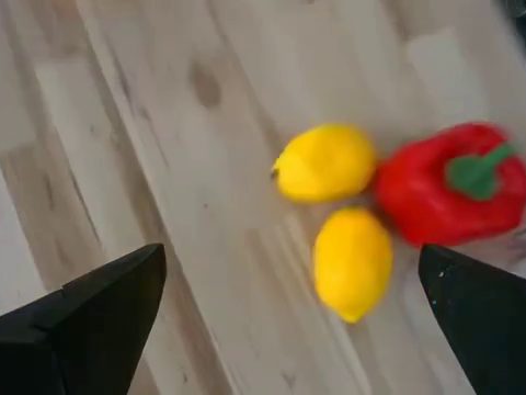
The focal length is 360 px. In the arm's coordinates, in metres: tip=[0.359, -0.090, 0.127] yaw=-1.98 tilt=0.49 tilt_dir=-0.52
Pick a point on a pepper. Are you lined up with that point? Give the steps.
Pepper: at (453, 187)
Spot straight below the gripper: (267, 255)
Gap right in the image ≈ 0.096 m
Gap up in the image ≈ 0.037 m
Image right, in the arm's axes = (cos(yaw), sin(yaw)) = (cos(-1.98), sin(-1.98)) = (-0.398, -0.917)
Image up, in the arm's axes = (-sin(yaw), cos(yaw)) = (0.917, -0.398)
Move = gap right × image right + gap up × image up = 0.096 × (-0.398, -0.917) + 0.037 × (0.917, -0.398) = (-0.004, -0.103) m
New position = tip + move = (0.359, -0.090) + (-0.004, -0.103) = (0.355, -0.193) m
Distance to move = √((-0.004)² + (-0.103)²) = 0.103 m
Lined up (within 0.02 m)? 0.103 ≥ 0.02, so no
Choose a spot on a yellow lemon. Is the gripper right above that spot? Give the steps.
Yellow lemon: at (353, 256)
Spot straight below the gripper: (267, 255)
Gap right in the image ≈ 0.048 m
Gap up in the image ≈ 0.000 m
Image right, in the arm's axes = (cos(yaw), sin(yaw)) = (cos(-1.98), sin(-1.98)) = (-0.398, -0.917)
Image up, in the arm's axes = (-sin(yaw), cos(yaw)) = (0.917, -0.398)
Move = gap right × image right + gap up × image up = 0.048 × (-0.398, -0.917) + 0.000 × (0.917, -0.398) = (-0.019, -0.044) m
New position = tip + move = (0.359, -0.090) + (-0.019, -0.044) = (0.340, -0.134) m
Distance to move = √((-0.019)² + (-0.044)²) = 0.048 m
Lined up (within 0.02 m)? 0.048 ≥ 0.02, so no
